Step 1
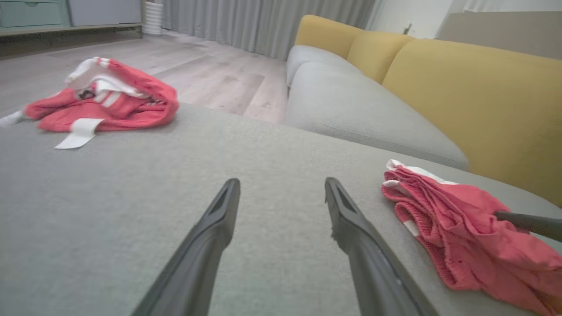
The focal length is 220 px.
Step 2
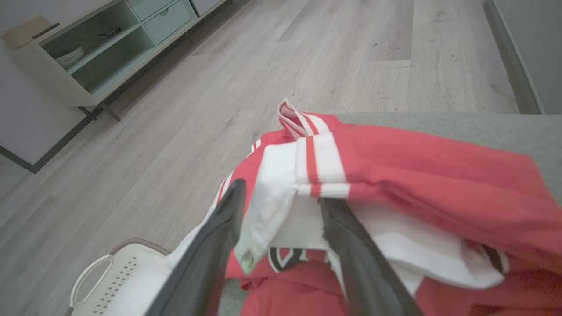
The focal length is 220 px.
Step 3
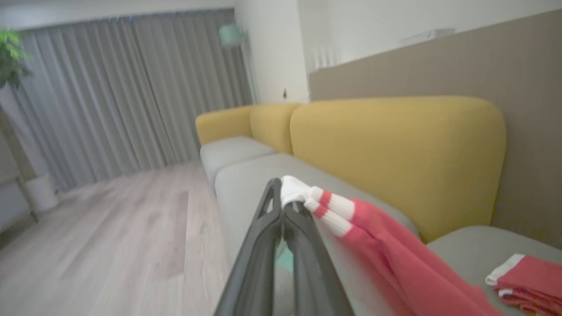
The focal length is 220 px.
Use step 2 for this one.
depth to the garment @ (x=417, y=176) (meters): 0.07
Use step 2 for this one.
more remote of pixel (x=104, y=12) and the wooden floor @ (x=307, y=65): pixel (x=104, y=12)
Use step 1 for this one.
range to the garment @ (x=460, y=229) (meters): 0.19
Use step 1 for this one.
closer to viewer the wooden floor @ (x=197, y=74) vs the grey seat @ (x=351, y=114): grey seat
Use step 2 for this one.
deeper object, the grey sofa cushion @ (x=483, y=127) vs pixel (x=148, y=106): pixel (x=148, y=106)
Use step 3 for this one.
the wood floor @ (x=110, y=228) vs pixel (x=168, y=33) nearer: wood floor @ (x=110, y=228)
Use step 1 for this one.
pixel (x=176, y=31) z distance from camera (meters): 3.24
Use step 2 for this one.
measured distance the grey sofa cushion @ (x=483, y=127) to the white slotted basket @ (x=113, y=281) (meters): 0.70
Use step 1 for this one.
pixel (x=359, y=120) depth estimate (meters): 0.63
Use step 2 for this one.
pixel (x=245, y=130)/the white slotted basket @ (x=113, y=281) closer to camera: white slotted basket @ (x=113, y=281)
